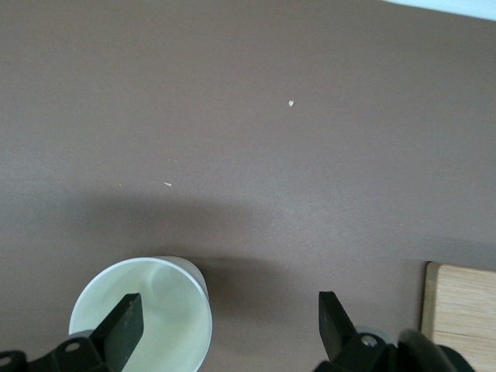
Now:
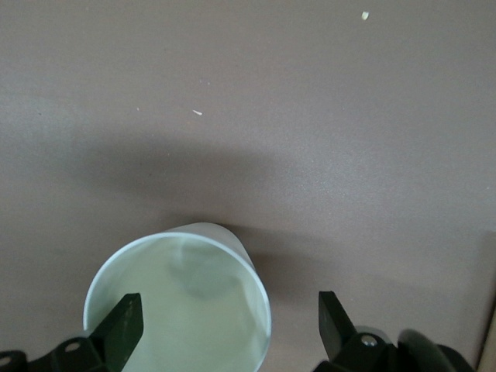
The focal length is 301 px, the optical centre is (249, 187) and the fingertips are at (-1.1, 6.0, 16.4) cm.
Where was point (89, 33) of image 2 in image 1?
[80, 130]
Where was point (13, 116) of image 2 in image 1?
[17, 198]
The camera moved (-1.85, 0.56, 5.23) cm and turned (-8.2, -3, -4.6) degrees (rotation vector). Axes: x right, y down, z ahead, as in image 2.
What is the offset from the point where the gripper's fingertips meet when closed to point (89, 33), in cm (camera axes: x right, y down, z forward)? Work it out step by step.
In image 1: (80, 130)
Lens distortion: small
Corrected for the turn = (80, 130) rotated by (8.2, 3, 4.6) degrees = (101, 73)
Parallax in y = 73 − 33 = 40 px
Pixels from centre = 73 − 187 = -114 px
Depth = (focal length × move down − pixels from centre × move ahead) ÷ parallax = (301 × 0.56 − (-114) × 5.23) ÷ 40 = (168.56 − (-596.22)) ÷ 40 = 764.78 ÷ 40 = 19.1 cm
Right of the camera ≈ -10.3 cm
Down from the camera ≈ -9.9 cm
From the fingertips = (right, down, depth) − fingertips = (-10.3, -9.9, 19.1) − (-1.1, 6.0, 16.4) = (-9.2, -15.9, 2.7) cm
Would closing now pinch that exact spot? no
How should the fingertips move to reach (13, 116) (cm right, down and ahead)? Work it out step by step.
In image 1: (17, 198)
Lens distortion: small
Corrected for the turn = (17, 198) rotated by (8.2, 3, 4.6) degrees = (41, 138)
Parallax in x = 41 − 13 = 28 px
Pixels from centre = 41 − 249 = -208 px
Depth = (focal length × move right − pixels from centre × move ahead) ÷ parallax = (301 × (-1.85) − (-208) × 5.23) ÷ 28 = (-556.85 − (-1087.84)) ÷ 28 = 530.99 ÷ 28 = 19.0 cm
Right of the camera ≈ -15.1 cm
Down from the camera ≈ -4.5 cm
From the fingertips = (right, down, depth) − fingertips = (-15.1, -4.5, 19.0) − (-1.1, 6.0, 16.4) = (-14.0, -10.5, 2.6) cm
Would closing now pinch that exact spot? no
